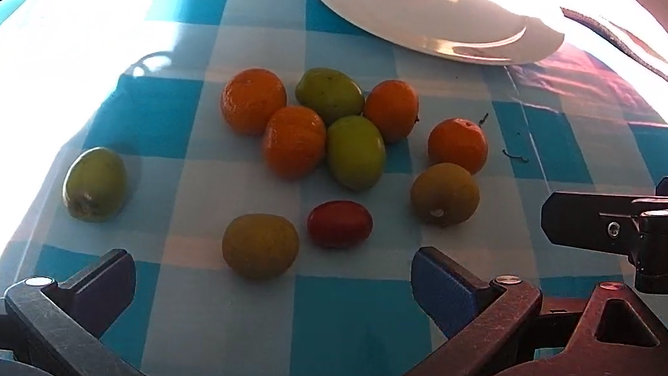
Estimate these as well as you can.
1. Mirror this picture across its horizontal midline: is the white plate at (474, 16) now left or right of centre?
Right
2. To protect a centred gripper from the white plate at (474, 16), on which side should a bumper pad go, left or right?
Right
